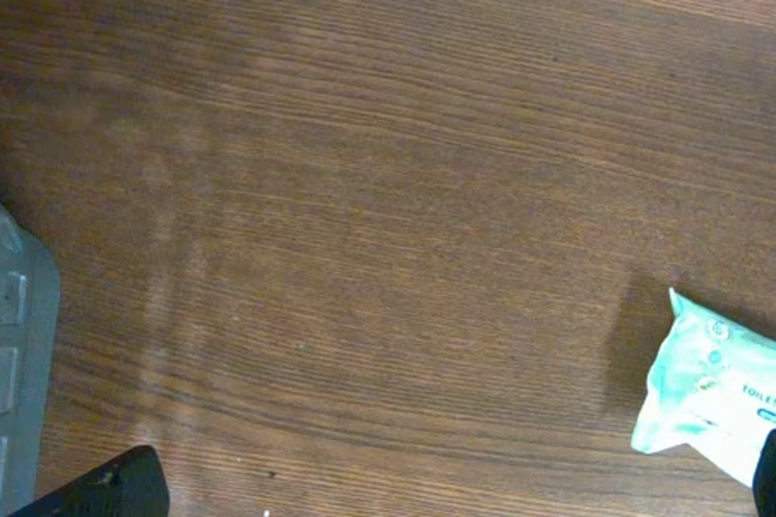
(1) Is the packet near 739,386 within a radius of 0.1 m around the gripper fingertips? (Y/N)
Solution: N.
